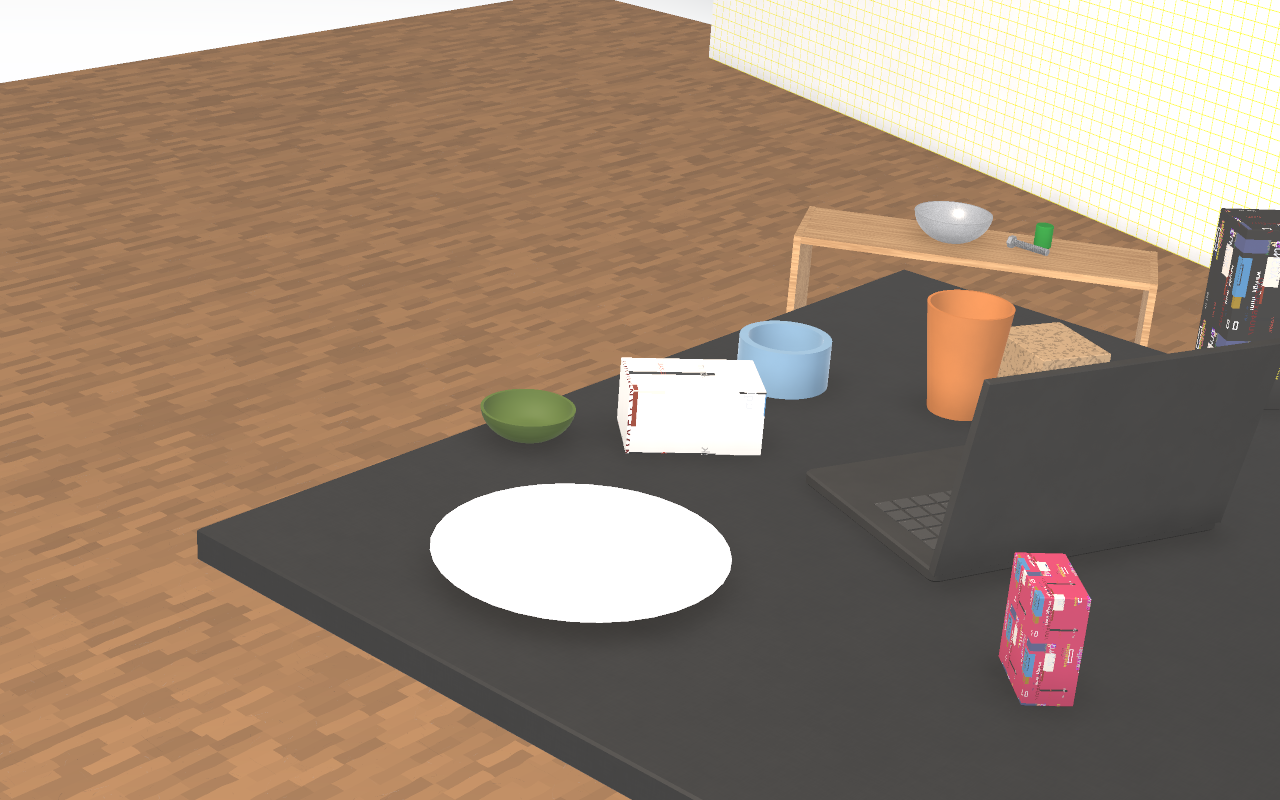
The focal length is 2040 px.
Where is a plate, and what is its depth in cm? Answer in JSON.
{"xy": [580, 553], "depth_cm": 167.9}
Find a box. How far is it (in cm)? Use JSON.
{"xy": [1044, 629], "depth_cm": 148.5}
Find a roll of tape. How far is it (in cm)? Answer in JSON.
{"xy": [787, 357], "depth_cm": 200.6}
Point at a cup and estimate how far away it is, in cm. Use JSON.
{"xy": [963, 348], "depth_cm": 196.4}
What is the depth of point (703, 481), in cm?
183.3
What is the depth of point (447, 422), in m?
4.122
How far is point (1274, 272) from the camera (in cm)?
202.2
